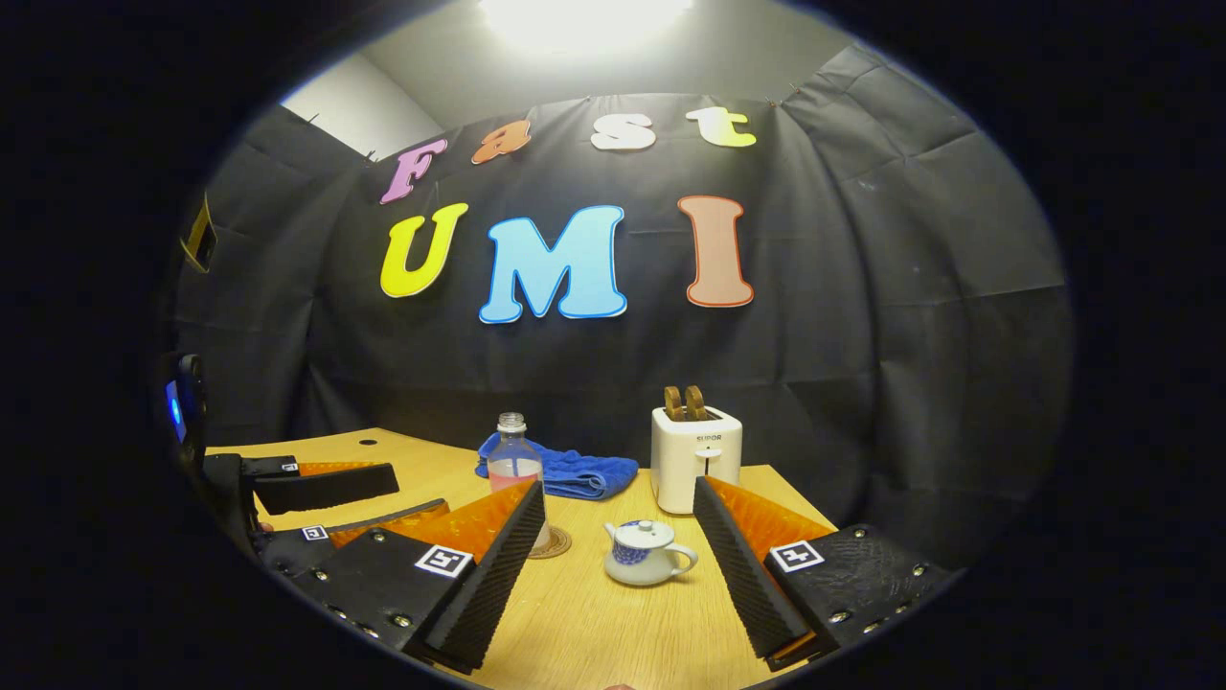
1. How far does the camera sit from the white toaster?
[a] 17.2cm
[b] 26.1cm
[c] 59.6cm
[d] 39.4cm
[d]
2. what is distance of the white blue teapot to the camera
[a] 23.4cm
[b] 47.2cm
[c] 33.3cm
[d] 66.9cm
[a]
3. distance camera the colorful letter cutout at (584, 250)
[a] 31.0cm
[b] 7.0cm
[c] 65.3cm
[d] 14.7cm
[c]
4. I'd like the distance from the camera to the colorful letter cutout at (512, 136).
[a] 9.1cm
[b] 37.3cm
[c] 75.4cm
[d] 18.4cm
[c]
